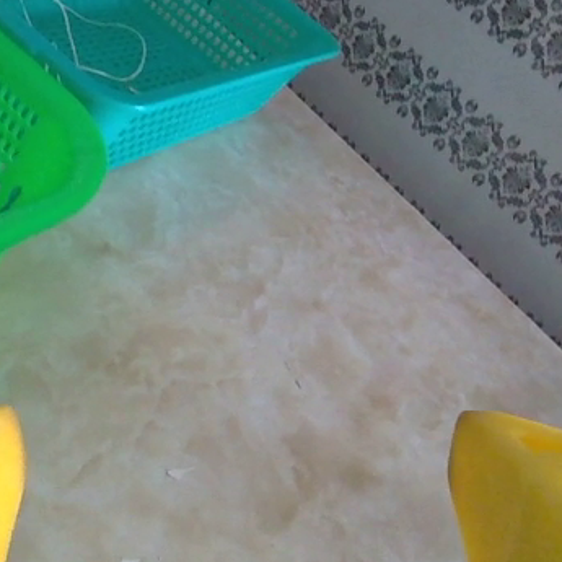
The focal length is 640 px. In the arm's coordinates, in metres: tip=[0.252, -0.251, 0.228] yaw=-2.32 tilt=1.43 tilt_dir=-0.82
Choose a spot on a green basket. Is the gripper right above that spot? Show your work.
Green basket: pixel (70, 137)
Going straight down, the gripper lands: below the picture
Offset right in the picture ~ -0.039 m
Offset up in the picture ~ 0.234 m
Picture right, in the arm's axes = (cos(yaw), sin(yaw)) = (cos(-2.32), sin(-2.32)) = (-0.681, -0.732)
Picture up, in the arm's axes = (-sin(yaw), cos(yaw)) = (0.732, -0.681)
Move = offset right * picture right + offset up * picture up = -0.039 * (-0.681, -0.732) + 0.234 * (0.732, -0.681) = (0.198, -0.131) m
Goal = tip + move = (0.252, -0.251) + (0.198, -0.131) = (0.450, -0.382) m
Length of the move = sqrt(0.198**2 + (-0.131)**2) = 0.237 m
Lined up (within 0.02 m)? 0.237 >= 0.02, so no
